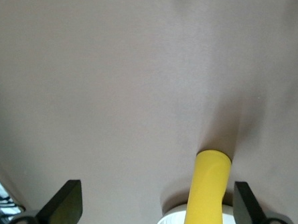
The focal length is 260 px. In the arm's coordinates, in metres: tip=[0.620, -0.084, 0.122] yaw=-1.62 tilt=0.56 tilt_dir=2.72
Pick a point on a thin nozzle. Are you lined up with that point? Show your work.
Thin nozzle: at (207, 200)
Going straight down, the gripper lands at: (192, 80)
Offset right in the picture ~ 0.028 m
Offset up in the picture ~ -0.103 m
Picture right, in the arm's axes = (cos(yaw), sin(yaw)) = (cos(-1.62), sin(-1.62)) = (-0.049, -0.999)
Picture up, in the arm's axes = (-sin(yaw), cos(yaw)) = (0.999, -0.049)
Move = offset right * picture right + offset up * picture up = 0.028 * (-0.049, -0.999) + (-0.103) * (0.999, -0.049) = (-0.104, -0.023) m
Target = tip + move = (0.620, -0.084) + (-0.104, -0.023) = (0.516, -0.107) m
Length of the move = sqrt((-0.104)**2 + (-0.023)**2) = 0.107 m
Lined up (within 0.02 m)? 0.107 >= 0.02, so no
